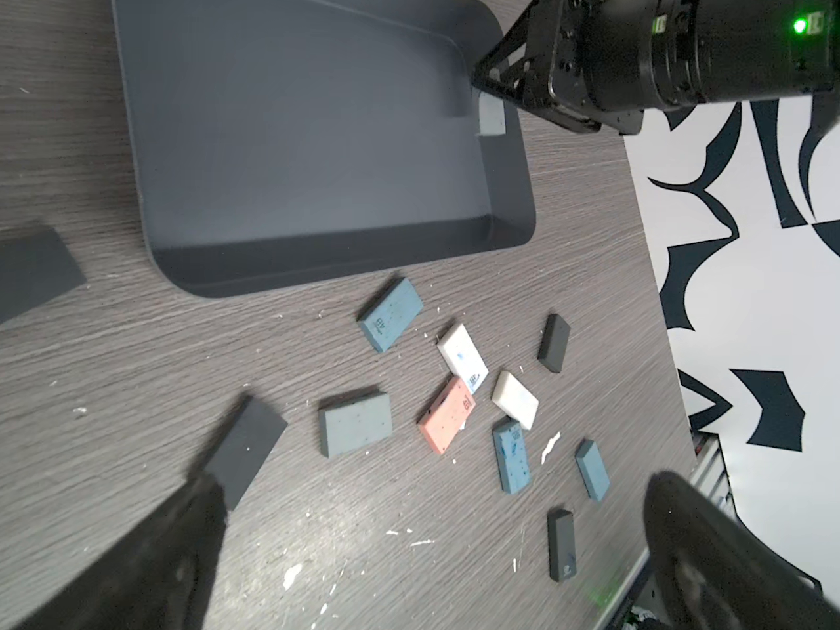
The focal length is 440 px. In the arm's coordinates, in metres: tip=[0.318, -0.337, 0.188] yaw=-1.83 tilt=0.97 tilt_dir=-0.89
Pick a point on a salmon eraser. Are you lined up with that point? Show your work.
Salmon eraser: at (443, 420)
Going straight down, the gripper lands at: (204, 432)
Gap right in the image: about 0.154 m
Gap up in the image: about -0.003 m
Image right, in the arm's axes = (cos(yaw), sin(yaw)) = (cos(-1.83), sin(-1.83)) = (-0.256, -0.967)
Image up, in the arm's axes = (-sin(yaw), cos(yaw)) = (0.967, -0.256)
Move = gap right * image right + gap up * image up = 0.154 * (-0.256, -0.967) + (-0.003) * (0.967, -0.256) = (-0.042, -0.148) m
New position = tip + move = (0.318, -0.337) + (-0.042, -0.148) = (0.276, -0.485) m
Length of the move = sqrt((-0.042)^2 + (-0.148)^2) = 0.154 m
Lined up (within 0.02 m)? 0.154 >= 0.02, so no
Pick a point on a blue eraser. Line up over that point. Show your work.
Blue eraser: at (395, 311)
Going straight down, the gripper lands at: (204, 432)
Gap right in the image: about 0.108 m
Gap up in the image: about 0.065 m
Image right, in the arm's axes = (cos(yaw), sin(yaw)) = (cos(-1.83), sin(-1.83)) = (-0.256, -0.967)
Image up, in the arm's axes = (-sin(yaw), cos(yaw)) = (0.967, -0.256)
Move = gap right * image right + gap up * image up = 0.108 * (-0.256, -0.967) + 0.065 * (0.967, -0.256) = (0.035, -0.121) m
New position = tip + move = (0.318, -0.337) + (0.035, -0.121) = (0.353, -0.458) m
Length of the move = sqrt(0.035^2 + (-0.121)^2) = 0.126 m
Lined up already (within 0.02 m)? 0.126 >= 0.02, so no
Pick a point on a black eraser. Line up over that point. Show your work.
Black eraser: at (552, 350)
Going straight down, the gripper lands at: (204, 432)
Gap right in the image: about 0.290 m
Gap up in the image: about 0.048 m
Image right, in the arm's axes = (cos(yaw), sin(yaw)) = (cos(-1.83), sin(-1.83)) = (-0.256, -0.967)
Image up, in the arm's axes = (-sin(yaw), cos(yaw)) = (0.967, -0.256)
Move = gap right * image right + gap up * image up = 0.290 * (-0.256, -0.967) + 0.048 * (0.967, -0.256) = (-0.028, -0.293) m
New position = tip + move = (0.318, -0.337) + (-0.028, -0.293) = (0.290, -0.630) m
Length of the move = sqrt((-0.028)^2 + (-0.293)^2) = 0.294 m
Lined up already (within 0.02 m)? 0.294 >= 0.02, so no
